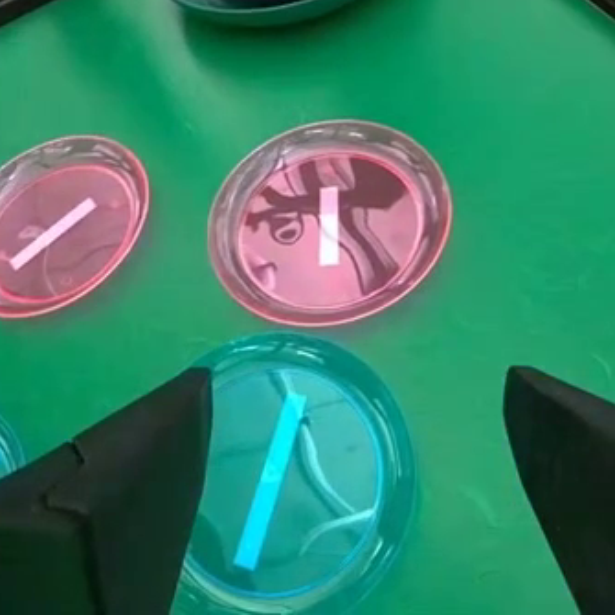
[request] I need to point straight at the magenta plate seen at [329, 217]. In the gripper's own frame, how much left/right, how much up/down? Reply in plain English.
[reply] To line the gripper up with the magenta plate seen at [329, 217] in its own frame, it should move 0.009 m right and 0.038 m down.
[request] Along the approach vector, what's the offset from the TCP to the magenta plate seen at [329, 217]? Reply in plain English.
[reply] Measured along the approach axis, the fingertips are short of the magenta plate seen at [329, 217] by 0.288 m.
